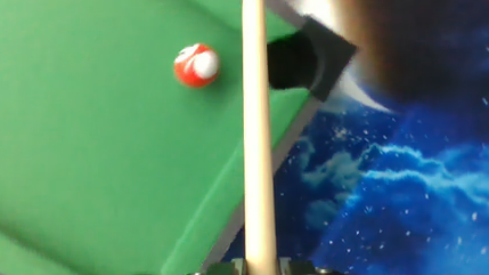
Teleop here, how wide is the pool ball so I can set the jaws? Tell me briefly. Edge to edge, the pool ball spans 3cm.
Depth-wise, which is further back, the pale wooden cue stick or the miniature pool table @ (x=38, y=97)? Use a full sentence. Between the pale wooden cue stick and the miniature pool table, the greater distance from the camera belongs to the miniature pool table.
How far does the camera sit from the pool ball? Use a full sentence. The distance from the camera to the pool ball is 29cm.
